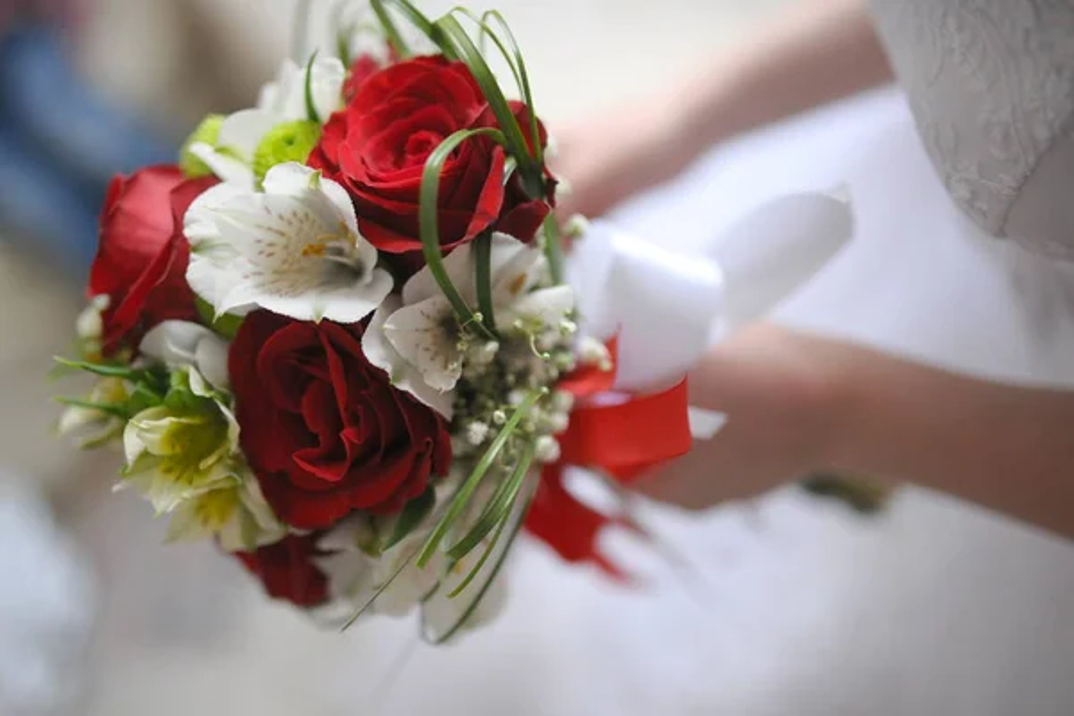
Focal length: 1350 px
Q: Along the viewing direction, how far away is the red rose at (x=405, y=147) (mm)? Roughly is fine. Return JSON.
A: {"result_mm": 413}
Q: What's the z-distance of the green leaf at (x=434, y=217) from the camera (mm)? Roughly is fine. Return JSON.
A: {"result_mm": 387}
Q: Which of the two, the white alstroemeria flower at (x=439, y=323) or the spot at pixel (x=783, y=375), is further from the camera? Return JSON.
A: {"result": "spot at pixel (x=783, y=375)"}
Q: Is the red ribbon bow more than 210 mm from where the picture was taken? Return JSON.
A: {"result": true}
Q: is the spot at pixel (x=301, y=561) closer than 1000 mm to the camera
Return JSON.
A: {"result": true}
